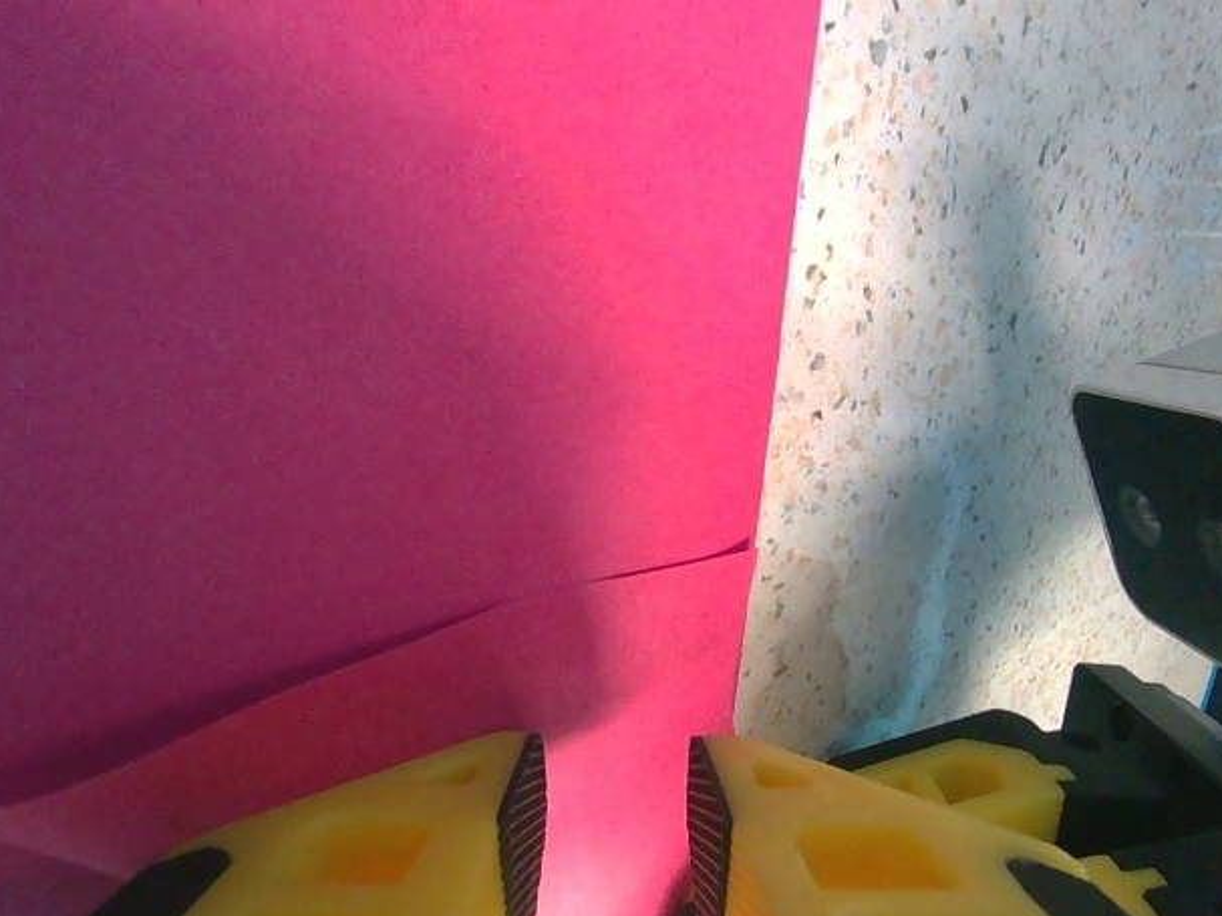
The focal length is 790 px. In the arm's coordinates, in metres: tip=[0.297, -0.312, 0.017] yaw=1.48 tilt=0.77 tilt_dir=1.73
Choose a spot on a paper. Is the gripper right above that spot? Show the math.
Paper: at (615, 665)
Spot straight below the gripper: (578, 744)
Gap right in the picture ≈ 0.006 m
Gap up in the picture ≈ 0.010 m
Picture right, in the arm's axes = (cos(yaw), sin(yaw)) = (cos(1.48), sin(1.48)) = (0.091, 0.996)
Picture up, in the arm's axes = (-sin(yaw), cos(yaw)) = (-0.996, 0.091)
Move = gap right * picture right + gap up * picture up = 0.006 * (0.091, 0.996) + 0.010 * (-0.996, 0.091) = (-0.009, 0.007) m
Target = tip + move = (0.297, -0.312) + (-0.009, 0.007) = (0.288, -0.305) m
Length of the move = sqrt((-0.009)^2 + 0.007^2) = 0.011 m
Lined up (within 0.02 m)? 0.011 < 0.02, so yes
